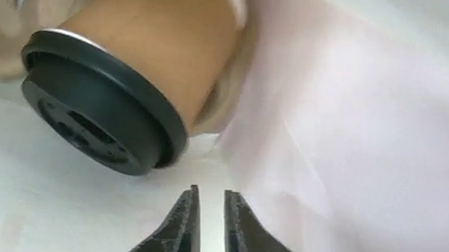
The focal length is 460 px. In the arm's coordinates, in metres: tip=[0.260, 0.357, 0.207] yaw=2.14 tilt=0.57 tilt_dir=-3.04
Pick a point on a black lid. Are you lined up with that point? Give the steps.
Black lid: at (96, 101)
Going straight down, the gripper lands at: (173, 135)
Gap right in the image ≈ -0.032 m
Gap up in the image ≈ 0.019 m
Image right, in the arm's axes = (cos(yaw), sin(yaw)) = (cos(2.14), sin(2.14)) = (-0.539, 0.842)
Image up, in the arm's axes = (-sin(yaw), cos(yaw)) = (-0.842, -0.539)
Move = gap right · image right + gap up · image up = -0.032 · (-0.539, 0.842) + 0.019 · (-0.842, -0.539) = (0.001, -0.037) m
Target = tip + move = (0.260, 0.357) + (0.001, -0.037) = (0.261, 0.320) m
Length of the move = √(0.001² + (-0.037)²) = 0.037 m
Lined up (within 0.02 m)? 0.037 ≥ 0.02, so no
